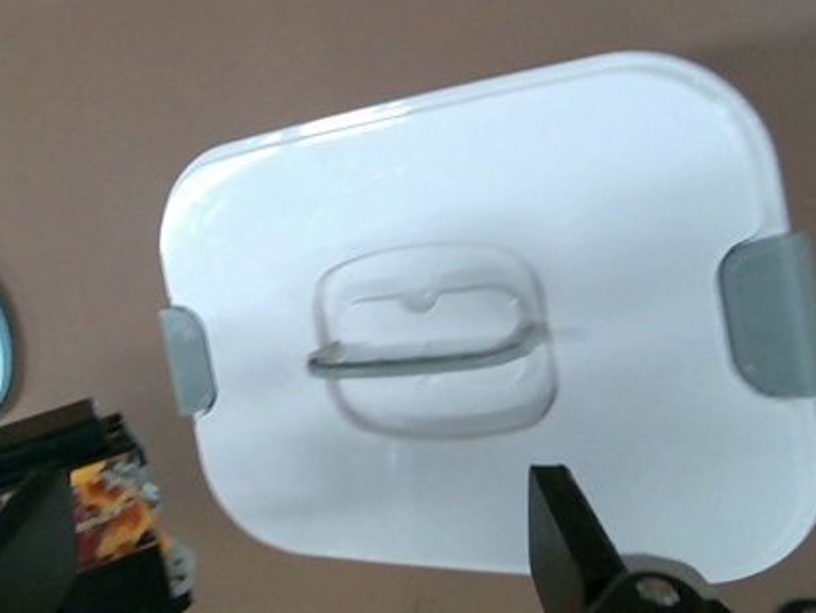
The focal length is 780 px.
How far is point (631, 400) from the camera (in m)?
0.343
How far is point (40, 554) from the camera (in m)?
0.133
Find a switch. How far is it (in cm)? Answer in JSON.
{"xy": [118, 502], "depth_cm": 24.3}
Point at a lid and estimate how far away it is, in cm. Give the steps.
Pixel: (507, 198)
Edge pixels: (450, 89), (527, 513)
Size in the image = √((527 − 450)² + (513 − 89)²) = 431 px
Real size ≈ 20.9 cm
Distance = focal length × real size / size in the image = 780 × 20.9 / 431 = 37.8 cm
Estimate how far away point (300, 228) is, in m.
0.416
